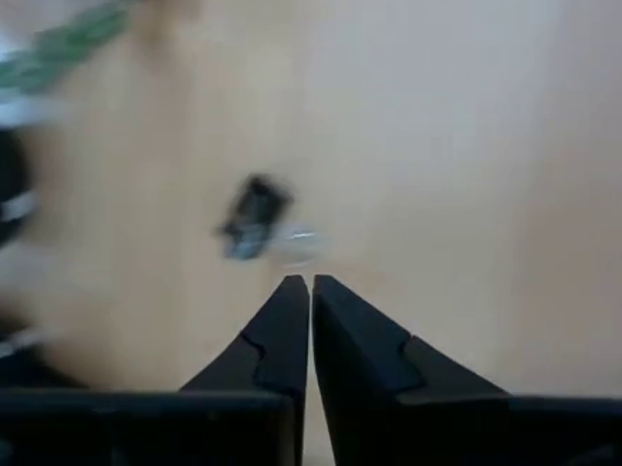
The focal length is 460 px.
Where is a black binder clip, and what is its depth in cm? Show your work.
Position in the image: (254, 220)
Endpoints: (234, 257), (272, 182)
Size in pixels = sqrt((272 - 234)^2 + (257 - 182)^2) = 84 px
True size: about 3.9 cm
Depth = focal length * true size / size in pixels = 460 * 3.9 / 84 = 21.4 cm
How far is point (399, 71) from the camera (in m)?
0.173
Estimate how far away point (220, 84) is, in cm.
21.1
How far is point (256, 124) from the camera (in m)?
0.204
